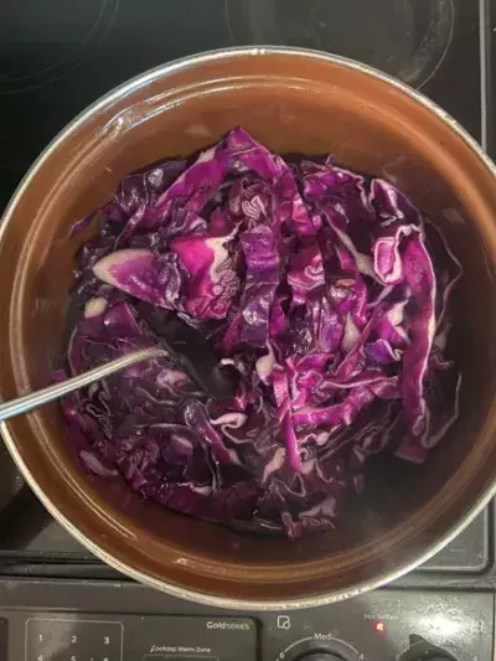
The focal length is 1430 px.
Does the shredded red cabbage at (272,321) measure less than 9 centimeters from side to side?
a. No
b. Yes
Answer:
a
